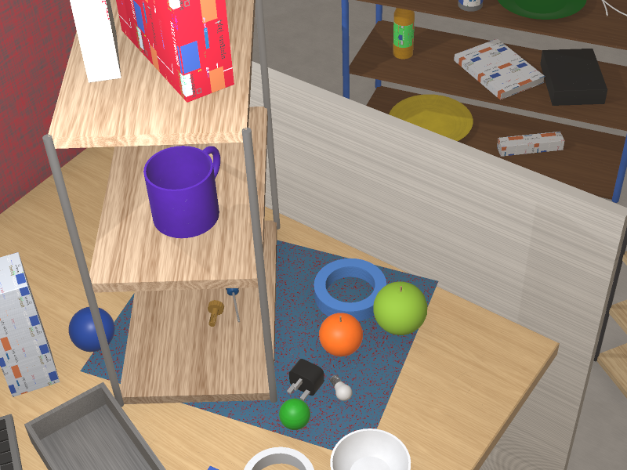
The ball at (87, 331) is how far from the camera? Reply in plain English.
1.48 metres, roughly.

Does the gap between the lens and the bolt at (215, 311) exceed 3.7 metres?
No.

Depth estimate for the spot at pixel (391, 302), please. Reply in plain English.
The depth is 1.49 metres.

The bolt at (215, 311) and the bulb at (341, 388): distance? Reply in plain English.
Straight line: 0.23 metres.

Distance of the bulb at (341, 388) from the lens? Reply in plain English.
That's 1.44 metres.

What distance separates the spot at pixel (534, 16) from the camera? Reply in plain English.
About 2.73 metres.

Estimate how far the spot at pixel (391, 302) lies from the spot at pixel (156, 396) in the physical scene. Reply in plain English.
It's about 0.36 metres.

